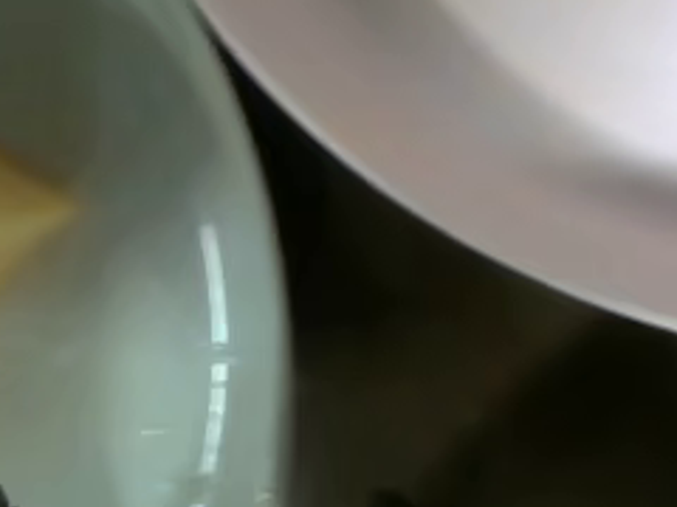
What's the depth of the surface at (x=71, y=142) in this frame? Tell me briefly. Approximately 5.2 inches.
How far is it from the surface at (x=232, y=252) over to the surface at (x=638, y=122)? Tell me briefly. 2.2 inches or so.
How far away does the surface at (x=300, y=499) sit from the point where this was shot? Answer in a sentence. It's 5.3 inches away.
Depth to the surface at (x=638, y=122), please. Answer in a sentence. It's about 4.8 inches away.
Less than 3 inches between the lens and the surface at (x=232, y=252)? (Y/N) N
